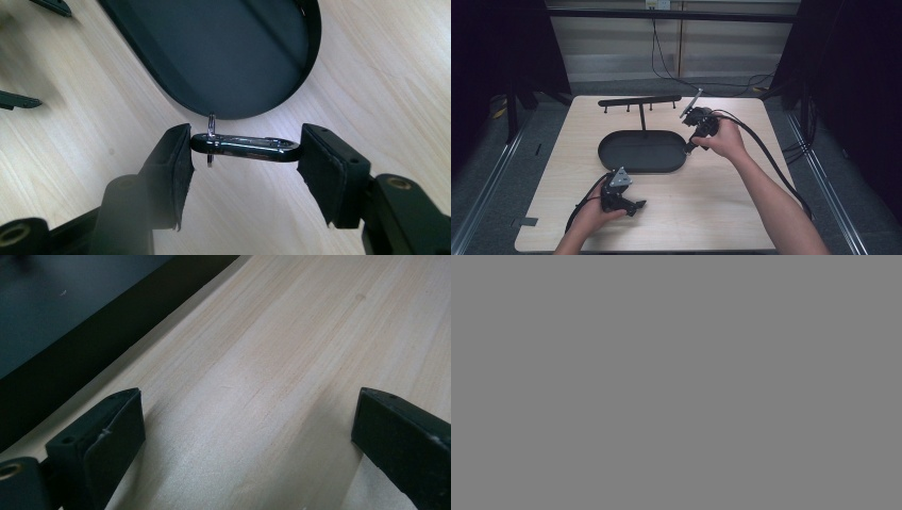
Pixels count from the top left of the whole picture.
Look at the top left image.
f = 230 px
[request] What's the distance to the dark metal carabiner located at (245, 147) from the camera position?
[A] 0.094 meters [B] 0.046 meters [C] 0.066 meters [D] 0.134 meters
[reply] A
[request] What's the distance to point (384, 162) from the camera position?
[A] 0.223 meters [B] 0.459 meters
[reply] A
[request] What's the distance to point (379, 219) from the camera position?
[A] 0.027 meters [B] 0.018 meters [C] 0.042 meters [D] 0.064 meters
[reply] D
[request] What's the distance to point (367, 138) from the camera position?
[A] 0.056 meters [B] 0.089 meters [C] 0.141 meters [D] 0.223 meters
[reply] D
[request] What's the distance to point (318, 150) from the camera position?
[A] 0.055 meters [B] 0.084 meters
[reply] B
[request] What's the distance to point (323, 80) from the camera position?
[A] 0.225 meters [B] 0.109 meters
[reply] A
